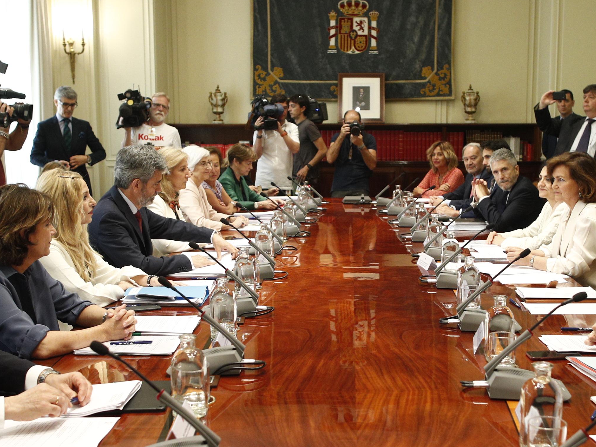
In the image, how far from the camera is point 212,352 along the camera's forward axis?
6.22 ft

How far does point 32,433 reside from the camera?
62.4 inches

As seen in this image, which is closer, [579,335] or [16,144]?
[579,335]

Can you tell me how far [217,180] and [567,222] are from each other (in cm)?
295

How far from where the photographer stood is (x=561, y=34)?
7150 millimetres

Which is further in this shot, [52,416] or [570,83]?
[570,83]

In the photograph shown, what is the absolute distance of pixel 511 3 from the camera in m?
7.77

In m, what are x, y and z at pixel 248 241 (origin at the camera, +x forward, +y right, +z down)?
(3.68, -0.23, 0.09)

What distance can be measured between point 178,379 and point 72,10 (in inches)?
260

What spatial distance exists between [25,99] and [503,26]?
4.74m

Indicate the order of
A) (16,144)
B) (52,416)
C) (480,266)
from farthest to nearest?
(16,144) → (480,266) → (52,416)

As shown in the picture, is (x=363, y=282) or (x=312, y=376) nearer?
(x=312, y=376)

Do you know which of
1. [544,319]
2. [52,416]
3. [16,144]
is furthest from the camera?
[16,144]

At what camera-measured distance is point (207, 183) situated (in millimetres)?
5502

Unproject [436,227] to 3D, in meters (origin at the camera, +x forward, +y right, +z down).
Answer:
(3.82, 0.71, 0.02)

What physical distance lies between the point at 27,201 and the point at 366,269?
4.86ft

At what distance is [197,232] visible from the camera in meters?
4.34

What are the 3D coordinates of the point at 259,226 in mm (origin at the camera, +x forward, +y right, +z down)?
(4036, -195, 14)

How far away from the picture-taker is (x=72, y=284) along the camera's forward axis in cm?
281

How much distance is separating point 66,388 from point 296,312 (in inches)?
37.4

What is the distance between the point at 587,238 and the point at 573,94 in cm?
433

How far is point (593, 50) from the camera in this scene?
23.4ft

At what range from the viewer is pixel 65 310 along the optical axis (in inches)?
102
